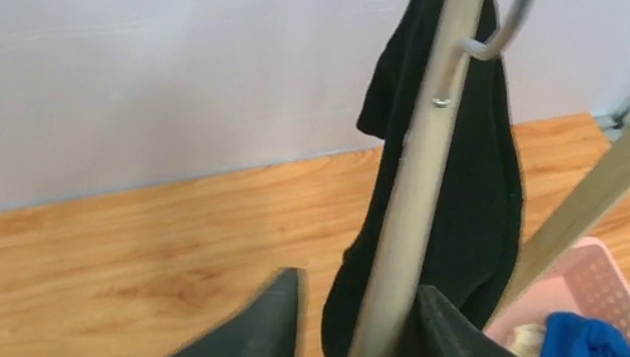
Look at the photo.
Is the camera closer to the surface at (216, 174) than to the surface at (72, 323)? No
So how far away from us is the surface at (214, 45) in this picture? 0.546 m from the camera.
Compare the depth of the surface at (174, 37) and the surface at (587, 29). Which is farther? The surface at (587, 29) lies farther out.
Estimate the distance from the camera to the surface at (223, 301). Close to 0.613 m.
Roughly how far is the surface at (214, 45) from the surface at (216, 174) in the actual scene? Roughly 0.208 m.
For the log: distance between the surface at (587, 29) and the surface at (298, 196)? They're about 0.436 m apart.
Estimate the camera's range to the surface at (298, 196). About 0.706 m from the camera.
